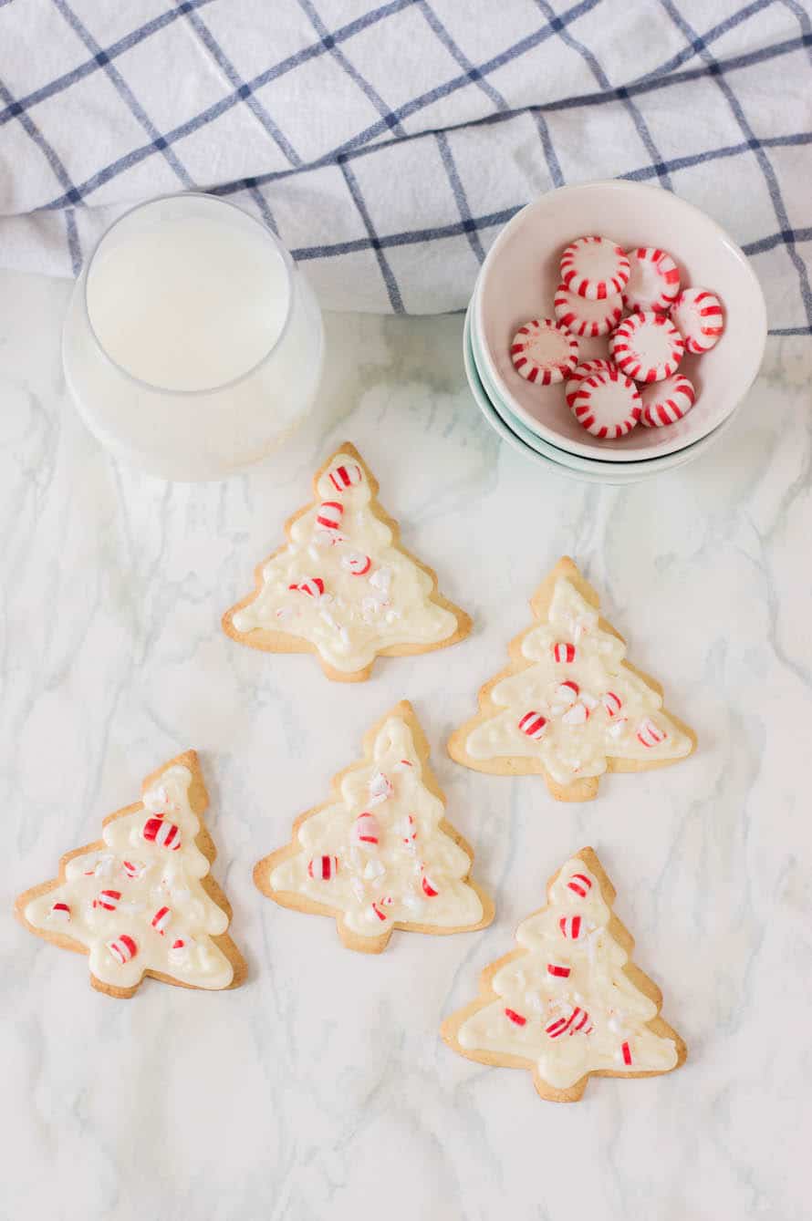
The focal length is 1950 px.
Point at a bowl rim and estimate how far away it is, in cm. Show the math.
Location: (544, 428)
Edges: (477, 276), (756, 374)
Apparent size = √((756 - 477)² + (374 - 276)²) = 296 px
Physical size ≈ 10.5 cm
Distance from the camera = focal length · physical size / apparent size = 1950 · 10.5 / 296 = 69.2 cm
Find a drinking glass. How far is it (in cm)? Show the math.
Location: (192, 338)
Edges: (180, 194), (202, 478)
Apparent size = √((202 - 180)² + (478 - 194)²) = 285 px
Physical size ≈ 10.0 cm
Distance from the camera = focal length · physical size / apparent size = 1950 · 10.0 / 285 = 68.4 cm
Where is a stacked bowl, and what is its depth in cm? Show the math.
Location: (534, 294)
Edges: (500, 432), (717, 225)
Apparent size = √((717 - 500)² + (432 - 225)²) = 300 px
Physical size ≈ 10.9 cm
Distance from the camera = focal length · physical size / apparent size = 1950 · 10.9 / 300 = 70.8 cm
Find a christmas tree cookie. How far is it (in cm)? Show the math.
Location: (569, 997)
Edges: (552, 1099), (591, 850)
Apparent size = √((591 - 552)² + (1099 - 850)²) = 252 px
Physical size ≈ 9.3 cm
Distance from the camera = focal length · physical size / apparent size = 1950 · 9.3 / 252 = 72.0 cm
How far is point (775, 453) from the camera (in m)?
0.766
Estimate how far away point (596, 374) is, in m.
0.712
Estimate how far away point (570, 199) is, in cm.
70.3
